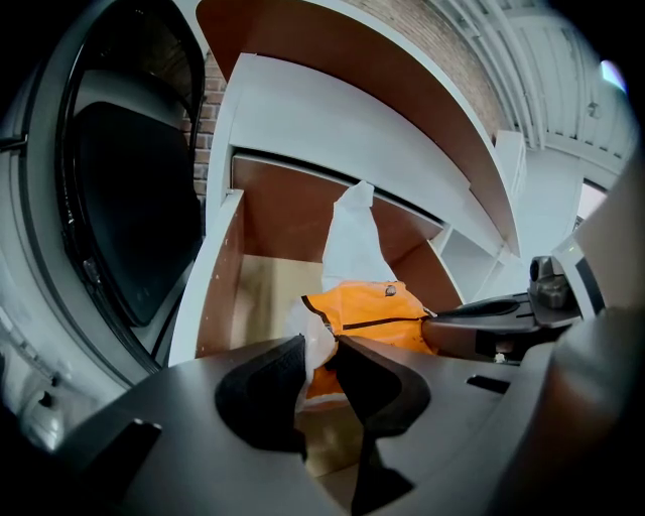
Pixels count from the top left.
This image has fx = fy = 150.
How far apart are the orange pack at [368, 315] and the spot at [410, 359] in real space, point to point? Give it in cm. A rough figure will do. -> Somewhere around 5 centimetres.
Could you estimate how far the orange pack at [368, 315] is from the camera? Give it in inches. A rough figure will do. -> That's 4 inches.
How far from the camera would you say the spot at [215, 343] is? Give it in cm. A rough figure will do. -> Estimated at 8 centimetres.
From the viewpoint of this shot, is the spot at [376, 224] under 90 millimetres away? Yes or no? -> No.
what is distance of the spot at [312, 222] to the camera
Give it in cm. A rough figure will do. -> Around 17 centimetres.
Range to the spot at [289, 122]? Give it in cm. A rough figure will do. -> Roughly 9 centimetres from the viewpoint.
